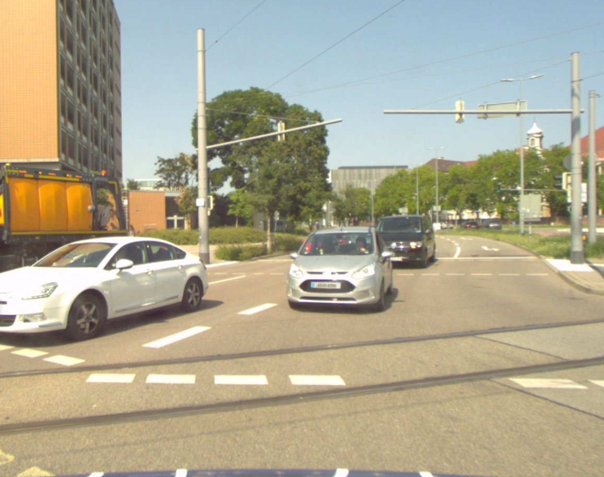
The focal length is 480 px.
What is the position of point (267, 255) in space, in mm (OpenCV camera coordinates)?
(-2214, 972, 27166)

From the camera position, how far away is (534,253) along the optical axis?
26347 mm

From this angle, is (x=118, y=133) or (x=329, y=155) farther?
(x=118, y=133)

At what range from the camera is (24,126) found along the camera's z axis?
3762 cm

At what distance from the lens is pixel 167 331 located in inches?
299

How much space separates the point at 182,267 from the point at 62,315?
3.03m

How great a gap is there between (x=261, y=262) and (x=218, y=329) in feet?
56.6

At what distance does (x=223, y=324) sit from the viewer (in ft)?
29.0

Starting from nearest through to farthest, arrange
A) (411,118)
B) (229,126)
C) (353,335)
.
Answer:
1. (353,335)
2. (411,118)
3. (229,126)

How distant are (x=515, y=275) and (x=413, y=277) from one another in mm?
3185

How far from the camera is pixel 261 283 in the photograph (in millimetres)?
16131

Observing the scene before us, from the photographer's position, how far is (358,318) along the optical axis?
9654mm

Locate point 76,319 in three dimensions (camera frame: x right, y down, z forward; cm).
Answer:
(-300, 109, 582)

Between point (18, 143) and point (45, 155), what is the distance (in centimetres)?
270

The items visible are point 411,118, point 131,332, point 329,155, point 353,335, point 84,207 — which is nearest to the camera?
point 131,332

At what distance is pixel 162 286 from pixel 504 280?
481 inches

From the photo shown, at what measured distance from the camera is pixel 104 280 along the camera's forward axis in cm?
662

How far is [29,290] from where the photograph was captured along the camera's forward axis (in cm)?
577

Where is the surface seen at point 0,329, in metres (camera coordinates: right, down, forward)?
(-3.92, 1.21, 5.47)

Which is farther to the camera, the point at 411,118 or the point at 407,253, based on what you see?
the point at 411,118

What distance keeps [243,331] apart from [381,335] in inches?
87.3

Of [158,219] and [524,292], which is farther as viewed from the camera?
[158,219]

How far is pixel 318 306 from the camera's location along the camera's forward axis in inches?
358
